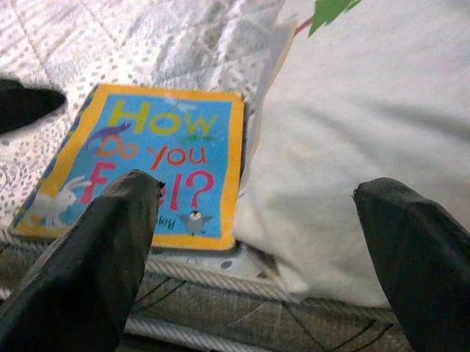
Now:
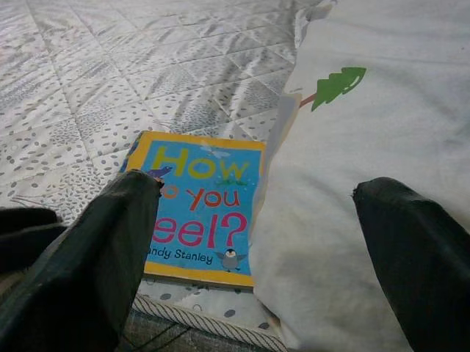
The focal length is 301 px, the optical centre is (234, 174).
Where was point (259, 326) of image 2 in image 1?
[258, 275]
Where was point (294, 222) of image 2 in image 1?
[292, 162]
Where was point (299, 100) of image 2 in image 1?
[295, 27]
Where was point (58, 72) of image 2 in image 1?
[21, 18]
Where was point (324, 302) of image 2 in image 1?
[328, 246]
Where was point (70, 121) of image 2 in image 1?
[39, 72]
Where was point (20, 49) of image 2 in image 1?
out of view
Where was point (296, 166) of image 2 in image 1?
[293, 99]
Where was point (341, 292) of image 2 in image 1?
[346, 235]
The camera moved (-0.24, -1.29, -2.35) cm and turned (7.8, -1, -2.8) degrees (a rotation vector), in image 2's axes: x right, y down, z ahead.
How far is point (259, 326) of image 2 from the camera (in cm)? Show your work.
In image 1: (258, 275)
Lens distortion: small
Without the rotation = (258, 275) rotated by (-7.8, 1, 2.8) degrees = (259, 325)
Shift in y = 325 - 326 = -1 px, too small to triangulate
Depth by eye ≈ 22.2 cm
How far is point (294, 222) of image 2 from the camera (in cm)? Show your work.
In image 1: (292, 162)
Lens distortion: small
Without the rotation = (292, 162) rotated by (-7.8, 1, 2.8) degrees = (297, 206)
Shift in y = 206 - 222 = -16 px
Pixels from centre = 206 - 174 = 32 px
Depth = (focal length × move down - pixels from centre × move ahead) / shift = (301 × (-1.29) - 32 × (-2.35)) / (-16) = (-388.29 - (-75.2)) / (-16) = -313.09 / (-16) = 19.6 cm
